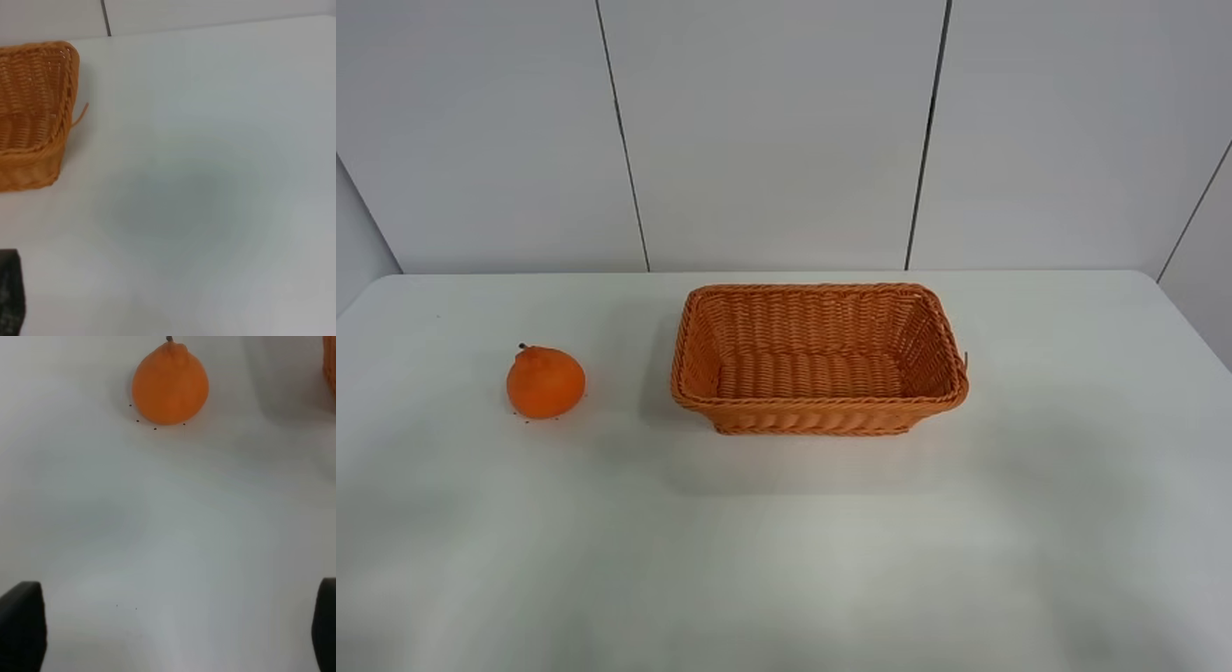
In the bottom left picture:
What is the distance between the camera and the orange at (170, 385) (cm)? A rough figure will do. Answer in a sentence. From the lens, the orange at (170, 385) is about 43 centimetres away.
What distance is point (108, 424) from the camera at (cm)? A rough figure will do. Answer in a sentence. Point (108, 424) sits 48 centimetres from the camera.
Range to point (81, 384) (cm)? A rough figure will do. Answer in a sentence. The z-distance from the camera to point (81, 384) is 52 centimetres.
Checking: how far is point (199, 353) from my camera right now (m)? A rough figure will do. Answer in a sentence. From where the picture was taken, point (199, 353) is about 0.55 metres away.
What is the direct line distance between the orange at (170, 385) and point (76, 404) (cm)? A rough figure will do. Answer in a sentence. The direct distance between the orange at (170, 385) and point (76, 404) works out to 13 centimetres.
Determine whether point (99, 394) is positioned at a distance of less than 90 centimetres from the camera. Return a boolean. True
